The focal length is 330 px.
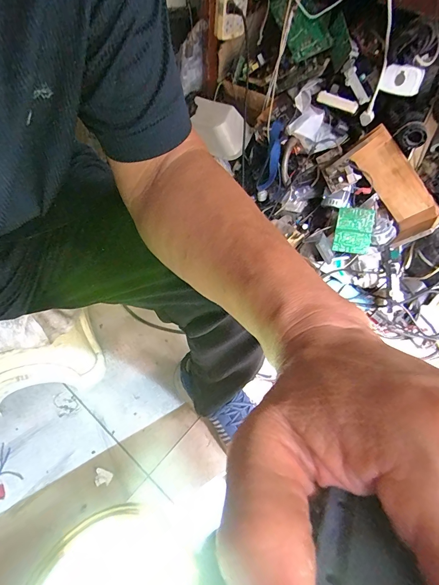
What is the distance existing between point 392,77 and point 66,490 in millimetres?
1147

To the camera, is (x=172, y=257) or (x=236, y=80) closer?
(x=172, y=257)

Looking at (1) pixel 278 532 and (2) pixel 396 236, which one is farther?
(2) pixel 396 236

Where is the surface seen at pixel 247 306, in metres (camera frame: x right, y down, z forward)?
(0.016, 0.008, 0.189)

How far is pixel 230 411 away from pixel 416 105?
860 millimetres

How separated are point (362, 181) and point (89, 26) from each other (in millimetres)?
903

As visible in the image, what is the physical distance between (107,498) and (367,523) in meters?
0.684

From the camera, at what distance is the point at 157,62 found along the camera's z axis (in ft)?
0.803

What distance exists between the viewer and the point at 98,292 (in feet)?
1.316

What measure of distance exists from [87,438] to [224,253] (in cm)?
64.6

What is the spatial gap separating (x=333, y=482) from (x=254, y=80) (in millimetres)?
1068

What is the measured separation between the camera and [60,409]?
2.380 ft

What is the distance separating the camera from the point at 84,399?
74.0 centimetres

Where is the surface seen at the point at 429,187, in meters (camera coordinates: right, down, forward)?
(0.556, -0.277, 0.872)

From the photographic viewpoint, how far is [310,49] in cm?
84.4

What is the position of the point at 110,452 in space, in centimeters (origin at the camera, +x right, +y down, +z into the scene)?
(-22.5, 33.2, 68.1)

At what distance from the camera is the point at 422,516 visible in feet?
0.238

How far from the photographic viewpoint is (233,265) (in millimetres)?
206

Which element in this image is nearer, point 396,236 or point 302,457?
point 302,457

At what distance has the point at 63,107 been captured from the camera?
0.241m

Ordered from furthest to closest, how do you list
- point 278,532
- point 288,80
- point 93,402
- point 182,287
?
point 288,80
point 93,402
point 182,287
point 278,532

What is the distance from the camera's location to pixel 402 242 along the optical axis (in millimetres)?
912

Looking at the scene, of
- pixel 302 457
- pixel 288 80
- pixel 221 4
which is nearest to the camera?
pixel 302 457
